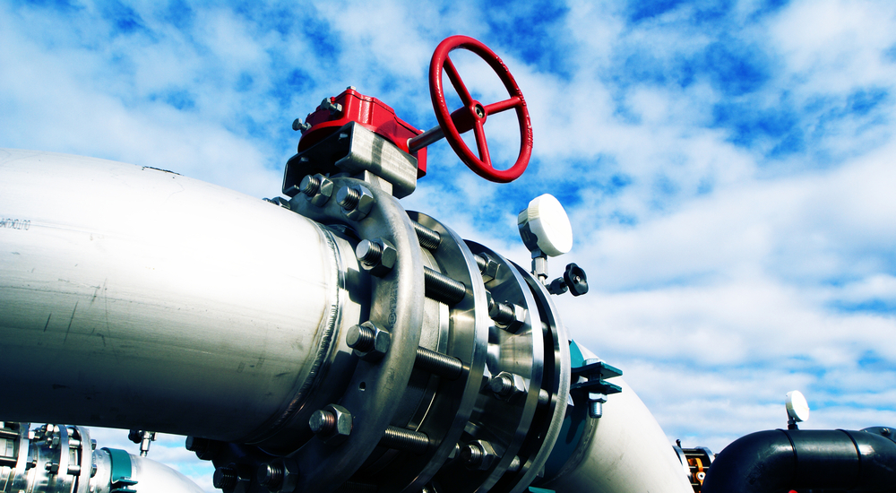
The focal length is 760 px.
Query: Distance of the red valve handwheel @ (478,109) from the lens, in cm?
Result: Roughly 118 cm.
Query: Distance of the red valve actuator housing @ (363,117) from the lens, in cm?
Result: Roughly 113 cm.
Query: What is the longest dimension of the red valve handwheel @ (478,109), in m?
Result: Best guess, 0.24 m.
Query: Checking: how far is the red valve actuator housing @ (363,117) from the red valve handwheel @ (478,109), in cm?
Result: I get 18 cm.
